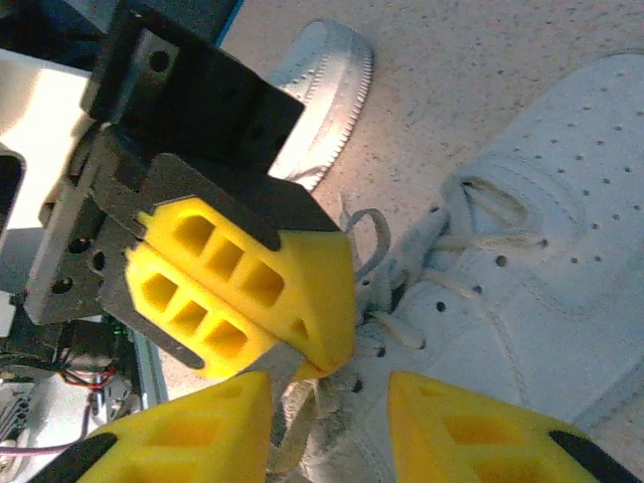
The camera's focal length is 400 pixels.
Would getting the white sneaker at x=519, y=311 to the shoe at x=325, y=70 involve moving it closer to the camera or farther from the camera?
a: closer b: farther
b
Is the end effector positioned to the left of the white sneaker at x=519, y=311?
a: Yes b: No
a
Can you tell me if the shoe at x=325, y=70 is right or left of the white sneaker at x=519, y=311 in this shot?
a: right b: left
b
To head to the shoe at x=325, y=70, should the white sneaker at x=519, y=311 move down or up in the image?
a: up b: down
a
